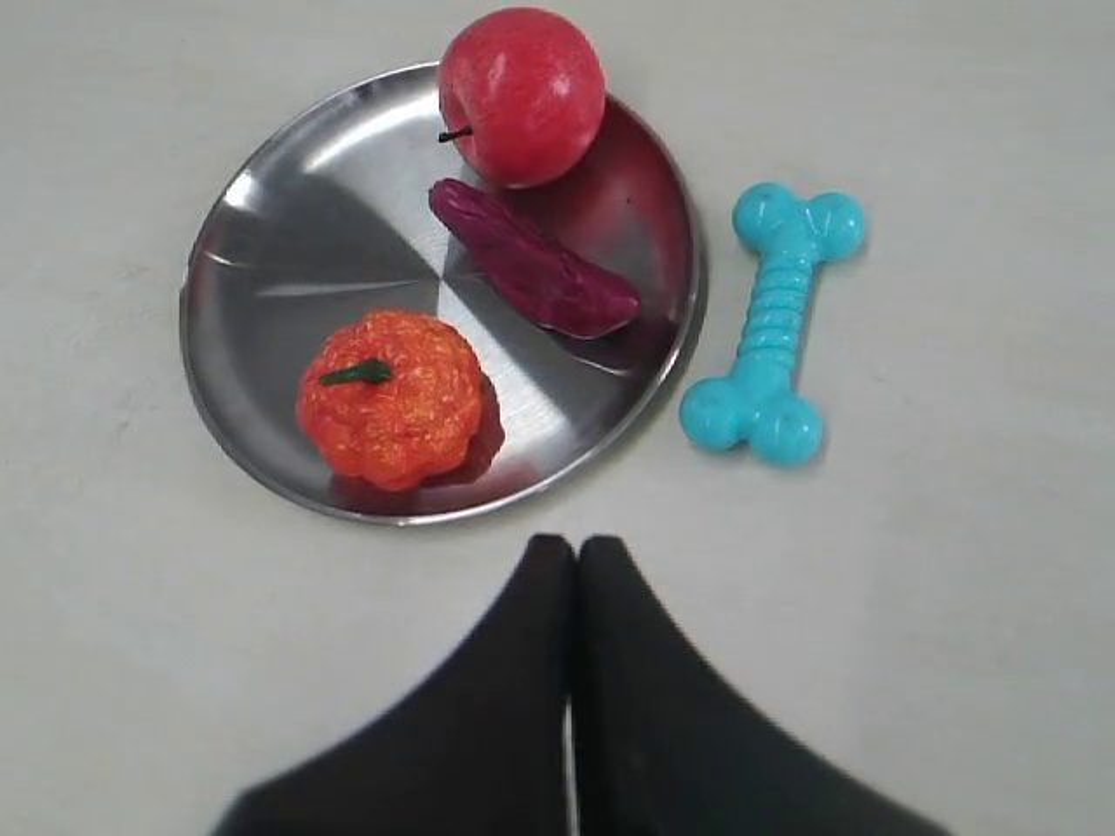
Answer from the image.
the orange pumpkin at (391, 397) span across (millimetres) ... 78
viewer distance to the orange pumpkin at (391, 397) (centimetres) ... 35.5
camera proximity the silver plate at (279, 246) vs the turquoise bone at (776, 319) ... turquoise bone
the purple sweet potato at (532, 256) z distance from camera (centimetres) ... 39.0
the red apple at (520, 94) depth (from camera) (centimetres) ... 39.0
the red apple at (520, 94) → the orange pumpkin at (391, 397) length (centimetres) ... 15.1
